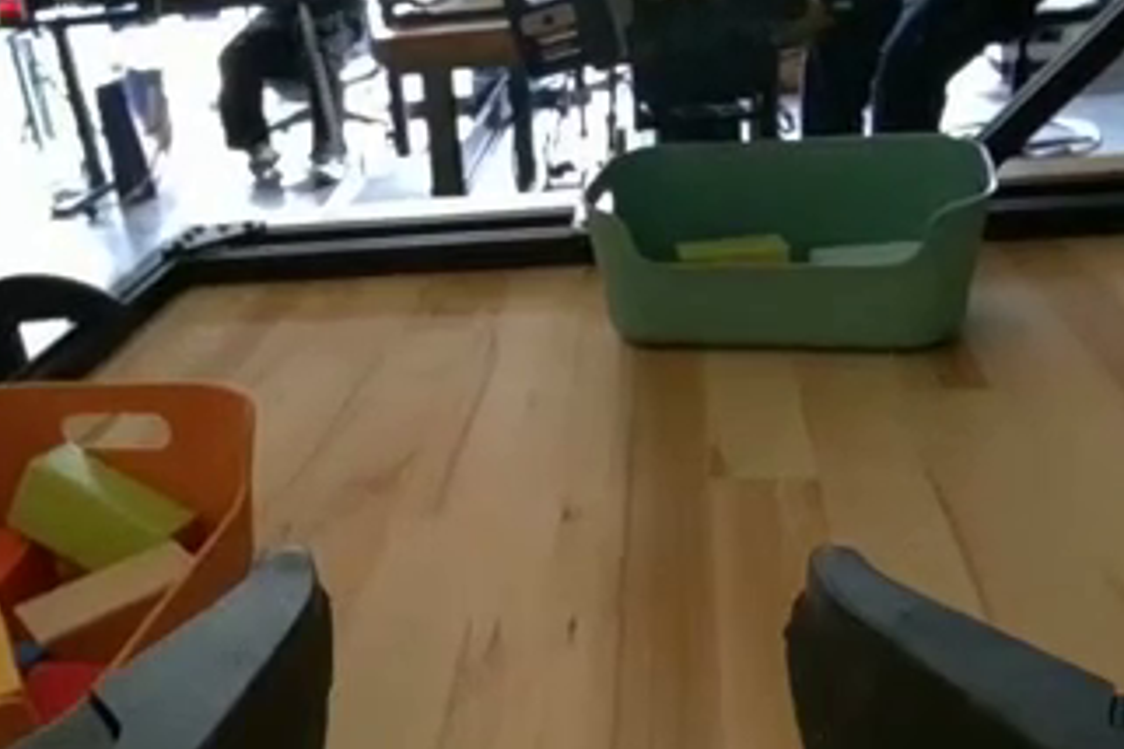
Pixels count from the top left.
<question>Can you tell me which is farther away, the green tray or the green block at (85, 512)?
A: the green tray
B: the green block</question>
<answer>A</answer>
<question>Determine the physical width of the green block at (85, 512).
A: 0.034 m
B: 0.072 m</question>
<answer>A</answer>
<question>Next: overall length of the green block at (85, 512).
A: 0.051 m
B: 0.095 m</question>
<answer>A</answer>
